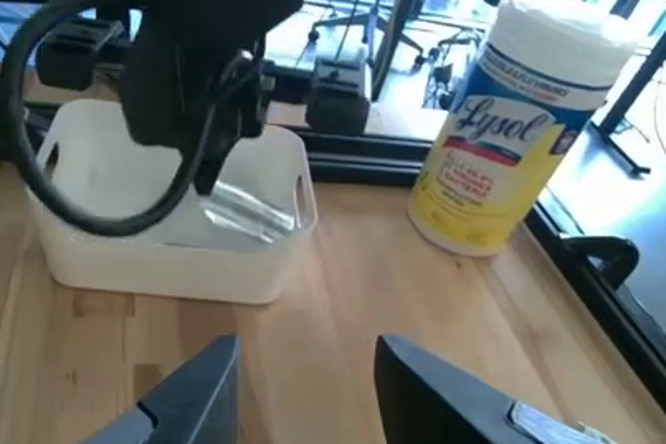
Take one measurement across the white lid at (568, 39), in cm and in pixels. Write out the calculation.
Physical size ≈ 9.9 cm
Endpoints: (500, 10), (624, 63)
Size in the image = √((624 − 500)² + (63 − 10)²) = 135 px
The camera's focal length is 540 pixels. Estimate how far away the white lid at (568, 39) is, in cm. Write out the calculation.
Depth = focal length × physical size ÷ size in the image = 540 × 9.9 ÷ 135 = 39.6 cm
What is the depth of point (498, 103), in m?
0.421
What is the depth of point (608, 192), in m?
2.682
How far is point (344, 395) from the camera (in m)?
0.375
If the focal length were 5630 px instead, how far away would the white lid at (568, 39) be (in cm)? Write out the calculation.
Depth = focal length × physical size ÷ size in the image = 5630 × 9.9 ÷ 135 = 412.9 cm
